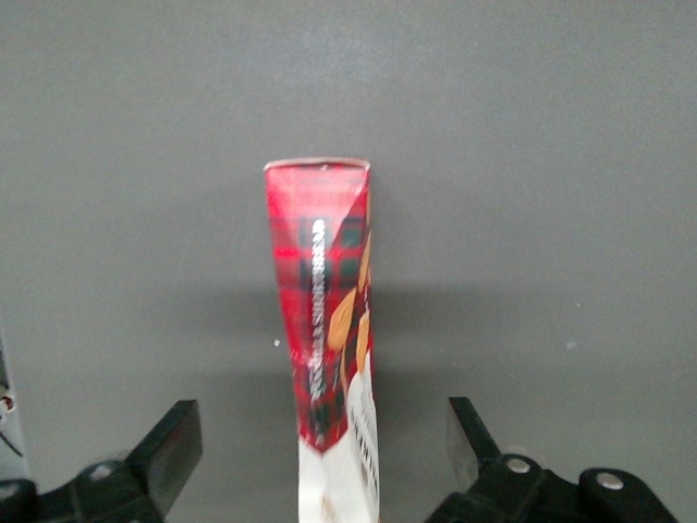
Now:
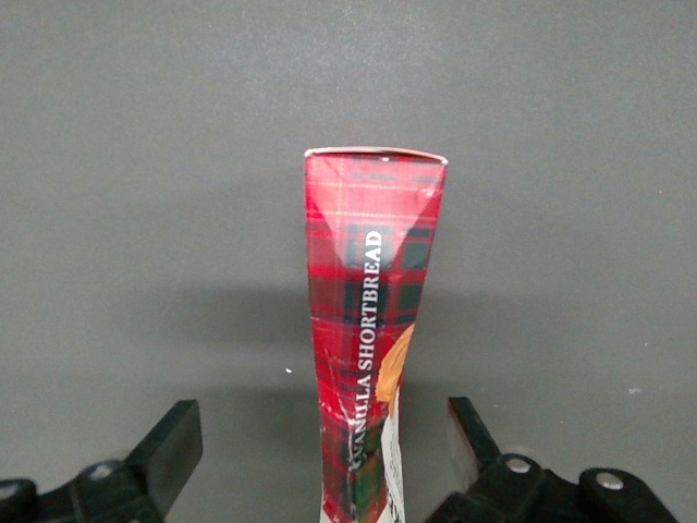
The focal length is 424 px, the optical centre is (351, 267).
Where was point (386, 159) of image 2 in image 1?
[324, 168]
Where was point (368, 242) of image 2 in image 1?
[314, 232]
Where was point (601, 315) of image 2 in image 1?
[538, 282]
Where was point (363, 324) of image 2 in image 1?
[316, 292]
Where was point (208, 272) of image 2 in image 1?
[204, 264]
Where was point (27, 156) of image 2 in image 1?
[49, 175]
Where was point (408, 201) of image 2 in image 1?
[342, 199]
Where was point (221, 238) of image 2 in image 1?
[213, 234]
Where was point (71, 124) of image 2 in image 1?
[83, 147]
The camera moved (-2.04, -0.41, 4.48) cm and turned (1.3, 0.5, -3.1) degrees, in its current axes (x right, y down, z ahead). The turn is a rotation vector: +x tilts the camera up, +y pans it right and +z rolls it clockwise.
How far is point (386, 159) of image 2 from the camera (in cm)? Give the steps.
In image 1: (324, 168)
Lens distortion: small
Without the rotation = (324, 168) rotated by (-1.3, -0.5, 3.1) degrees = (326, 177)
Parallax in x = 326 - 386 = -60 px
Pixels from centre = 326 - 351 = -25 px
Depth = (focal length * move right - pixels from centre * move ahead) / parallax = (424 * (-2.04) - (-25) * 4.48) / (-60) = (-864.96 - (-112)) / (-60) = -752.96 / (-60) = 12.5 cm
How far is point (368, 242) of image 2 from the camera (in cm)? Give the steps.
In image 1: (314, 232)
Lens distortion: small
Without the rotation = (314, 232) rotated by (-1.3, -0.5, 3.1) degrees = (312, 240)
Parallax in x = 312 - 368 = -56 px
Pixels from centre = 312 - 351 = -39 px
Depth = (focal length * move right - pixels from centre * move ahead) / parallax = (424 * (-2.04) - (-39) * 4.48) / (-56) = (-864.96 - (-174.72)) / (-56) = -690.24 / (-56) = 12.3 cm
